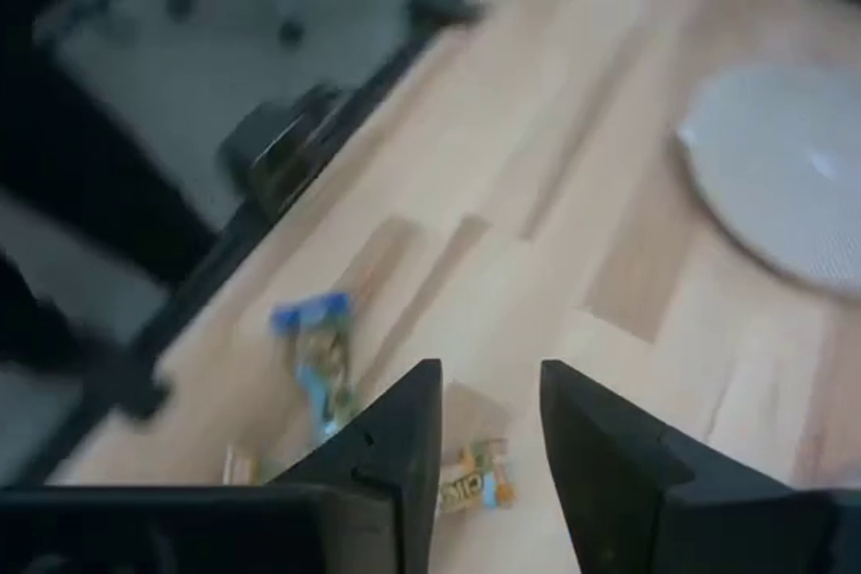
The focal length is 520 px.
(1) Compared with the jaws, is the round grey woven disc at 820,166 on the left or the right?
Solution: right
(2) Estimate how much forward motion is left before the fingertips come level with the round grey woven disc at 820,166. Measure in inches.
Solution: 10.5 in
